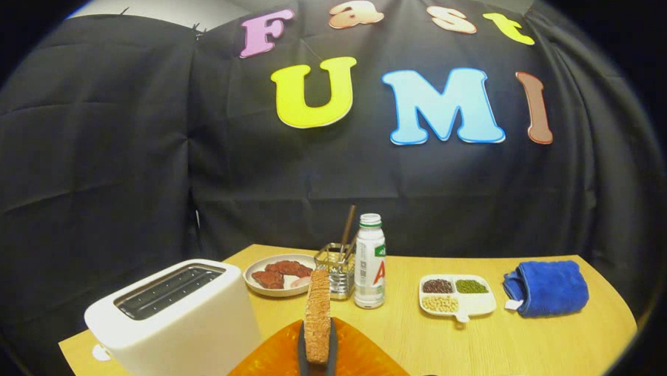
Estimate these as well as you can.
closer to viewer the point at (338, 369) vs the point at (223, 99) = The point at (338, 369)
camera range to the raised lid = No raised lid in view
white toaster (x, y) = (173, 327)
